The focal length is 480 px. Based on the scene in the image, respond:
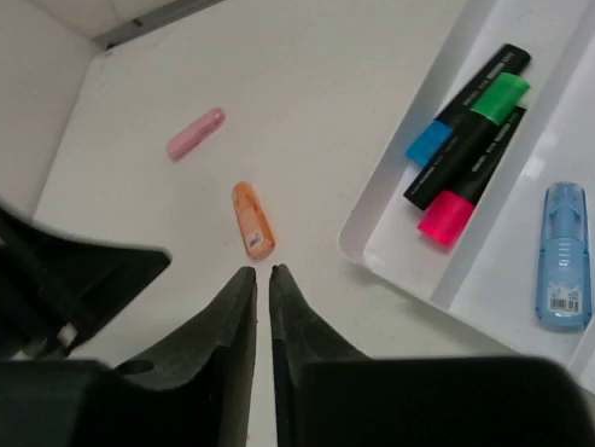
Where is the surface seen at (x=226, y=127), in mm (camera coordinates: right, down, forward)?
(-79, -106, 522)

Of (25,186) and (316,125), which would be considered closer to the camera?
(316,125)

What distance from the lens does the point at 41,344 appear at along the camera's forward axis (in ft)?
0.89

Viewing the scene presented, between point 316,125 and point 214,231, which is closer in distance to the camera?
point 316,125

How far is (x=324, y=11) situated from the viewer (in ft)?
1.61

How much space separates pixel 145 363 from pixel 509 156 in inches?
10.84

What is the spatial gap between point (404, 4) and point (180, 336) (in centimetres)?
41.9

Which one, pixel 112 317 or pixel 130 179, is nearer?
pixel 112 317

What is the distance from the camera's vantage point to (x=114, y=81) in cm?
73.4

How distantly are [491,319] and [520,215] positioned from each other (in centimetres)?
6.8

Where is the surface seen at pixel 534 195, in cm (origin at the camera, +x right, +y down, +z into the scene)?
(14.9, -1.8, 30.4)

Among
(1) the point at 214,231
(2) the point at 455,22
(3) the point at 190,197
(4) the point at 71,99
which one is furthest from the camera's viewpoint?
(4) the point at 71,99

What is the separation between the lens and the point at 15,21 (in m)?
0.72

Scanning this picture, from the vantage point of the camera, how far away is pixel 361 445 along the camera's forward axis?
31 millimetres

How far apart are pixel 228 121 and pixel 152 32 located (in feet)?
0.99

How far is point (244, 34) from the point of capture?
0.56m

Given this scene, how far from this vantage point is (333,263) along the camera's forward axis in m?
0.38

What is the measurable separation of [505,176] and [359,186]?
12.0cm

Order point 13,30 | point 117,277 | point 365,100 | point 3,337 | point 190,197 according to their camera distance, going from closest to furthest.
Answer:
point 3,337, point 117,277, point 365,100, point 190,197, point 13,30

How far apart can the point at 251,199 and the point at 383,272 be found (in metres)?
0.15

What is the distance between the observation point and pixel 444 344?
1.018 ft

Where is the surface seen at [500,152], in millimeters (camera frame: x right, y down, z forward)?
(131, -46, 312)

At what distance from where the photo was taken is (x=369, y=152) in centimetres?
39.5
